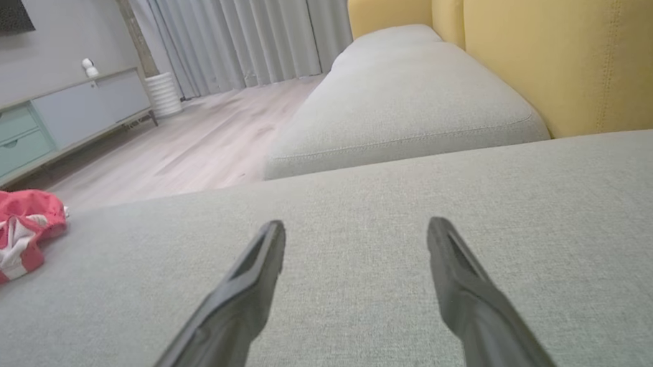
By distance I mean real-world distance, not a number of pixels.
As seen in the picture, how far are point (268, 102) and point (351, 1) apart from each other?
103.0cm

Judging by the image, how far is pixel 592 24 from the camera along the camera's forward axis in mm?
500

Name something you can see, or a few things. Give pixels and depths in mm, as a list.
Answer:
- low cabinet (13, 130): 2035 mm

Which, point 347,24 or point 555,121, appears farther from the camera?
point 347,24

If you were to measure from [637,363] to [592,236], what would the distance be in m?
0.106

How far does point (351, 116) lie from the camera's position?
75.1 cm

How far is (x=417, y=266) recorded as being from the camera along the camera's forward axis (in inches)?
10.17

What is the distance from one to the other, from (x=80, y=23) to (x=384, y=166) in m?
3.415

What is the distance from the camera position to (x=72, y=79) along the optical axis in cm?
280.2

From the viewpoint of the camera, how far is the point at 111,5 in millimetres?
3267

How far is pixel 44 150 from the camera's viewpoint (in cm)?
219.6

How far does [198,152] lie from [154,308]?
6.485ft

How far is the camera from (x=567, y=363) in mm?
172

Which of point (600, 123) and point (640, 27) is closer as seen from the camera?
point (640, 27)

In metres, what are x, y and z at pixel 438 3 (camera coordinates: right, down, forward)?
(0.676, -1.081, 2.133)

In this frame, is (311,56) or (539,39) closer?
(539,39)

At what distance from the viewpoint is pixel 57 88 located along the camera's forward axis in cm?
231.8

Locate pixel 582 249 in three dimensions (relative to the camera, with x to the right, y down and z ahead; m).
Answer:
(0.182, 0.046, 0.236)
